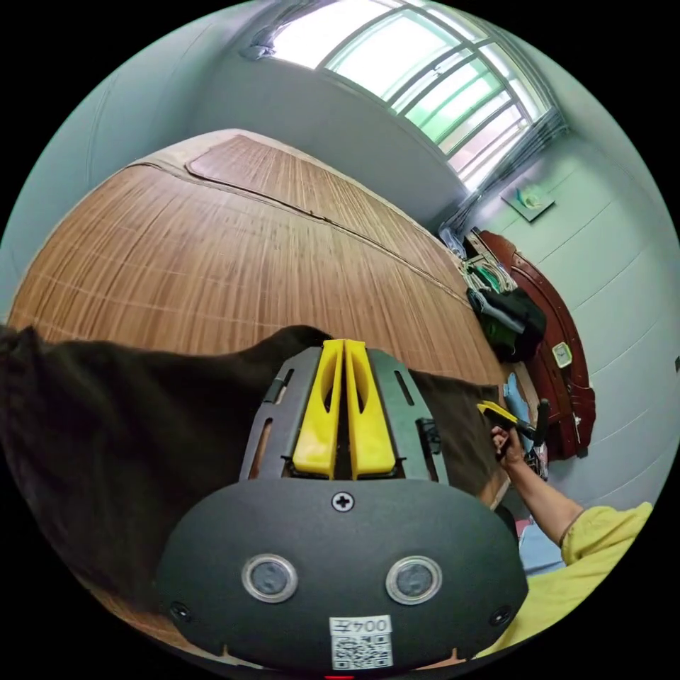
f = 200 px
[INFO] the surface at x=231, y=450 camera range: 15 cm
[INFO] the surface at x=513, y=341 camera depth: 93 cm
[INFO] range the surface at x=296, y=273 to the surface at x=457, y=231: 255 cm
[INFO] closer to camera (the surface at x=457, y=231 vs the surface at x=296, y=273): the surface at x=296, y=273
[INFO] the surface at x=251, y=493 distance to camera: 5 cm
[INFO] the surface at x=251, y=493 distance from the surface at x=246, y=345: 20 cm
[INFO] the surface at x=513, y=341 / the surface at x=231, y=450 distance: 137 cm
